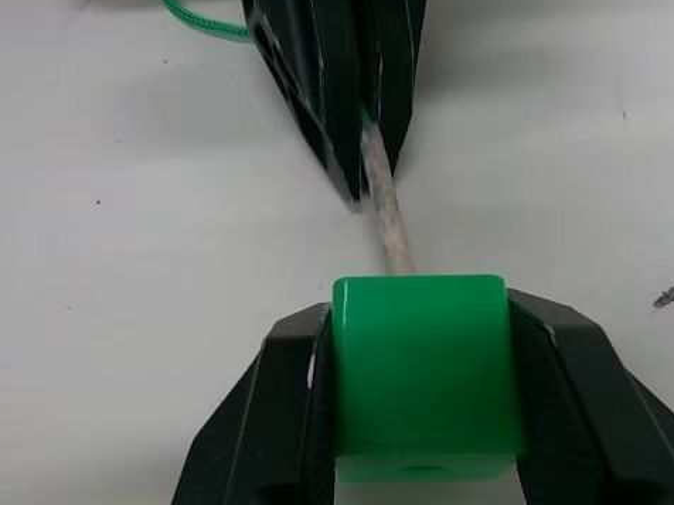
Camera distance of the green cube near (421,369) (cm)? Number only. 7.9
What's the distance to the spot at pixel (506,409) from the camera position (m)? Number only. 0.076
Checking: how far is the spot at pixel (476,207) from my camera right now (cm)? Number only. 12.2
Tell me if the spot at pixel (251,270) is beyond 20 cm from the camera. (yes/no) No
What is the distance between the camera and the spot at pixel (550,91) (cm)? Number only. 13.4
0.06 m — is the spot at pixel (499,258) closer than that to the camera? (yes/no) No
